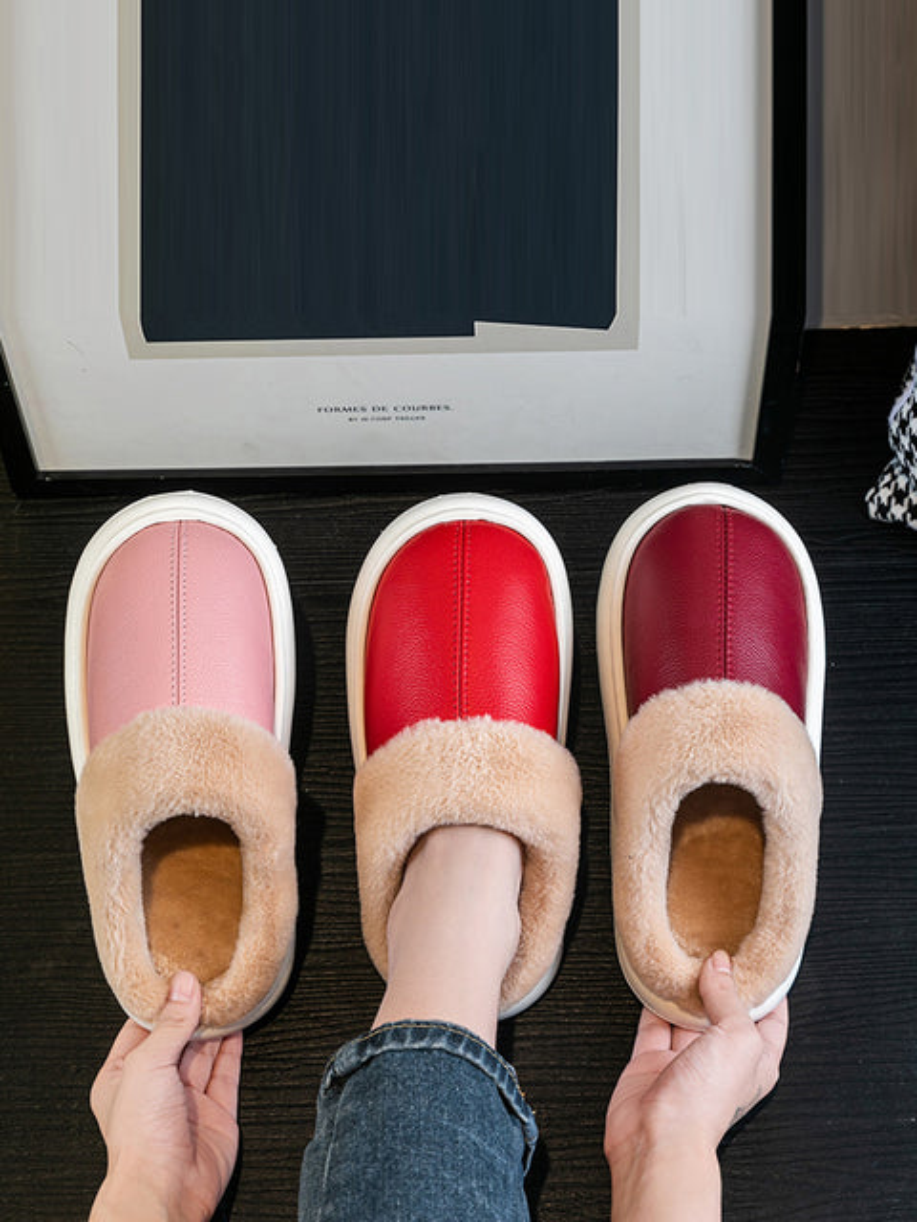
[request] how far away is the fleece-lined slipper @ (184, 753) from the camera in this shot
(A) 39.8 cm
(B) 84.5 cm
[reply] B
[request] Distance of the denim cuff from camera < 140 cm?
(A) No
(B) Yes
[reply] B
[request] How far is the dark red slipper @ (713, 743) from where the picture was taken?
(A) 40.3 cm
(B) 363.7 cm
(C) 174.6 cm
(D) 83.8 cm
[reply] D
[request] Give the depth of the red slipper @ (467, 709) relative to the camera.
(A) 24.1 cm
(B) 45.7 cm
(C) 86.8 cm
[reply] C
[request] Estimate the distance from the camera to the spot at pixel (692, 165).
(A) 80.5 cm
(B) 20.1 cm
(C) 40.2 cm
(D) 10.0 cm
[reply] A
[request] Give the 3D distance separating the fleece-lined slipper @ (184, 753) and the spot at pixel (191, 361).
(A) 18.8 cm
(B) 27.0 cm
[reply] A
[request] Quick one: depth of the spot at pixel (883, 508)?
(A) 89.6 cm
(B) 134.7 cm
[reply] A
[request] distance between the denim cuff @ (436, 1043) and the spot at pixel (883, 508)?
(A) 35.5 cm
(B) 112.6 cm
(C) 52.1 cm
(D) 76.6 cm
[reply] A
